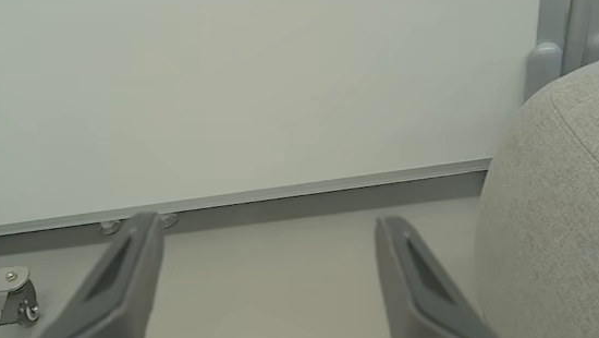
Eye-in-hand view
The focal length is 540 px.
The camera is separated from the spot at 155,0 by 0.588 m.
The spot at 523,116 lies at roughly 0.408 m from the camera.
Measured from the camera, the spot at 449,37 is 0.626 m away.
